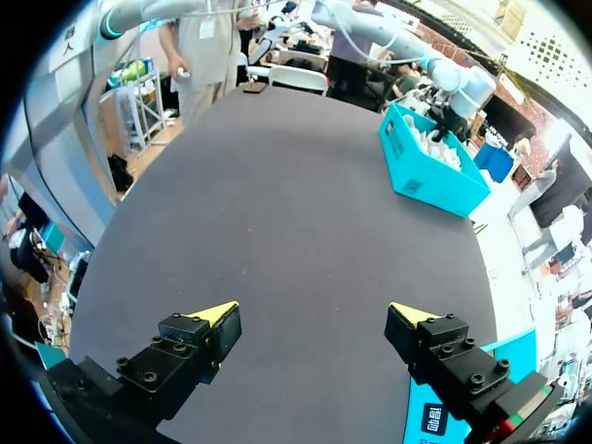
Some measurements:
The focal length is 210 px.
1. Point (351, 217) is how far from the camera?
41.6 cm
2. Is point (447, 261) or is point (337, 380) the farther one from the camera?
point (447, 261)
3. what depth is point (284, 403) at
20.2 cm
4. Can you measure point (306, 79) to point (447, 261)?
137.8 cm
5. Depth reading at point (295, 393)?
21.3 cm
